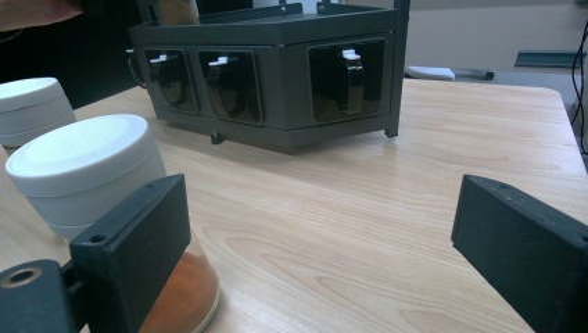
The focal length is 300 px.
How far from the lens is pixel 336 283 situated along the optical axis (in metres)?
0.212

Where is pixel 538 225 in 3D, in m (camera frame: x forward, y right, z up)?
(0.065, 0.054, -0.013)

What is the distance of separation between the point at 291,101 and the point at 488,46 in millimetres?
1372

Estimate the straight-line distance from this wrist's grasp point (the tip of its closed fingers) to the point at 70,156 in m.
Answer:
0.099

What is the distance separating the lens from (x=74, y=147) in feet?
0.406

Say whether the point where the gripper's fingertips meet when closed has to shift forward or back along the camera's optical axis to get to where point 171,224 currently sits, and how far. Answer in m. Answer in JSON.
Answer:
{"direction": "back", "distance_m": 0.027}

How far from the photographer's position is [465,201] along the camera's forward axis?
0.089 meters

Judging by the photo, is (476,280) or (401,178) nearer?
(476,280)

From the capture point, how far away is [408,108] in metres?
0.451

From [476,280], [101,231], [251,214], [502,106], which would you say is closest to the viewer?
[101,231]

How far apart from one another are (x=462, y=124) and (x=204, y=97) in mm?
331

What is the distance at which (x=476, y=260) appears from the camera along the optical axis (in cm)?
8.6

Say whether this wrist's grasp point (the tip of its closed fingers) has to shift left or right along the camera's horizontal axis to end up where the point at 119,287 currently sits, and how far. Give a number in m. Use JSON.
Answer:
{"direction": "left", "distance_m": 0.045}

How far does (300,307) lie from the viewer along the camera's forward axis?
20.0cm

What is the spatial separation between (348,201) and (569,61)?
4.666 ft

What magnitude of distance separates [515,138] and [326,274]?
0.934ft

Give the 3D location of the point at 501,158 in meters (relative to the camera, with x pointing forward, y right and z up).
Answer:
(0.313, 0.217, 0.008)

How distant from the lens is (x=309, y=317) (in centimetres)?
19.4

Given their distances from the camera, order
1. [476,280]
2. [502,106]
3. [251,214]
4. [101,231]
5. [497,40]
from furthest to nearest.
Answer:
[497,40], [502,106], [251,214], [476,280], [101,231]

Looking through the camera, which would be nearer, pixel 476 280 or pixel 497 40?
pixel 476 280

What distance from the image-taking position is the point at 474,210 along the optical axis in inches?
3.36

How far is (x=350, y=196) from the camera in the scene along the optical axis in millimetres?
292

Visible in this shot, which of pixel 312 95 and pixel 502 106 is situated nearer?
pixel 312 95

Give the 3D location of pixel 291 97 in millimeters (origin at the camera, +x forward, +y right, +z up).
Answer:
(313, -2, 71)

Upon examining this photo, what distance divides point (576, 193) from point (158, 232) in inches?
12.96

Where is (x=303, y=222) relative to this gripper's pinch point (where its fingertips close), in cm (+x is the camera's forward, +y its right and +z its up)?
(15.6, 0.0, -4.3)

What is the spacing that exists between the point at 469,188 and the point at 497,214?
1.2 centimetres
